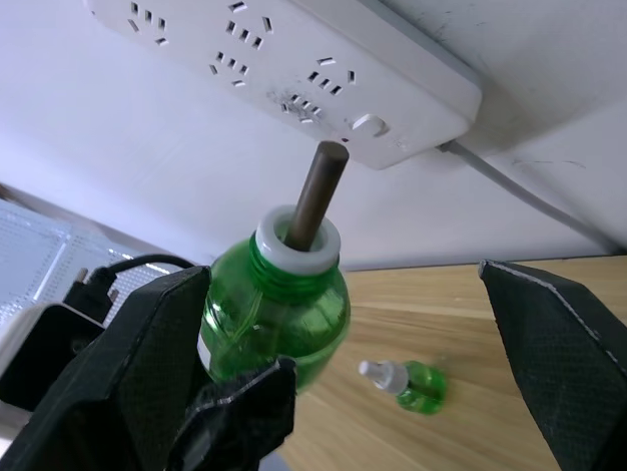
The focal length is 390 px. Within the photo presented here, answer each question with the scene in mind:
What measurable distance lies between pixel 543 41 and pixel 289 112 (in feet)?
0.404

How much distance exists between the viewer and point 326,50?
16.0 cm

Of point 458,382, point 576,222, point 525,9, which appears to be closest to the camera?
point 525,9

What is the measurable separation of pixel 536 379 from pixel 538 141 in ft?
0.611

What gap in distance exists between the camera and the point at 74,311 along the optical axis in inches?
6.75

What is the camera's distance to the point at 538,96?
0.639 feet

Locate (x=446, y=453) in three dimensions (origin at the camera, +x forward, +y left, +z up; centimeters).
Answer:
(33.4, -11.3, -18.6)

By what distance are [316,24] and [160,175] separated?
18.45 inches

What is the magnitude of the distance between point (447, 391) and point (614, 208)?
0.676ft

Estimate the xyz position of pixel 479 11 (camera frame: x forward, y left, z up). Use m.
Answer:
(0.159, -0.067, 0.091)

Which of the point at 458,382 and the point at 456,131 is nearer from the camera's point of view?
the point at 456,131

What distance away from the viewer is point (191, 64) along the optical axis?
20.2 cm

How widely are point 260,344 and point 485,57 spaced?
16.1cm

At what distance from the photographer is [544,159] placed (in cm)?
23.8

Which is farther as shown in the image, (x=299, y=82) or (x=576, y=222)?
(x=576, y=222)

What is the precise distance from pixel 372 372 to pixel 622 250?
22.0cm

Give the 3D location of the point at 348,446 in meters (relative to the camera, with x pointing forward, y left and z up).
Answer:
(0.461, -0.040, -0.247)

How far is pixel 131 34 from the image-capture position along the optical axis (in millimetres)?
193

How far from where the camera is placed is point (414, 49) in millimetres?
159

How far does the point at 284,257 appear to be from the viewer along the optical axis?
4.19 inches

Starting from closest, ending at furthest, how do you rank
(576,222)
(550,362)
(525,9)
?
(550,362) < (525,9) < (576,222)

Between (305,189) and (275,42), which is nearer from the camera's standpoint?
(305,189)

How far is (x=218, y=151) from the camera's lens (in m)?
0.401
